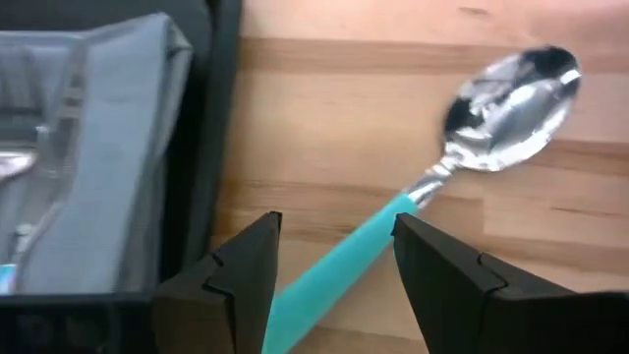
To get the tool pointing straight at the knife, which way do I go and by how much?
Move 5.1 inches to the left and 0.1 inches up to align with the knife.
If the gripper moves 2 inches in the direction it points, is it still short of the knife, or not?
no
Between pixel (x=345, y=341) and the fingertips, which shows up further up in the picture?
The fingertips are further up in the picture.
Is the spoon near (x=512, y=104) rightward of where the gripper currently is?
yes
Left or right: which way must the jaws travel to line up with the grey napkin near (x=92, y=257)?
left
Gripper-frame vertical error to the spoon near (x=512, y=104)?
For the arm to point straight at the spoon near (x=512, y=104), its up/down shift in the gripper's frame is 1.5 inches up.
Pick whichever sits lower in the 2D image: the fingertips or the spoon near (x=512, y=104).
In the 2D image, the fingertips appear lower than the spoon near (x=512, y=104).
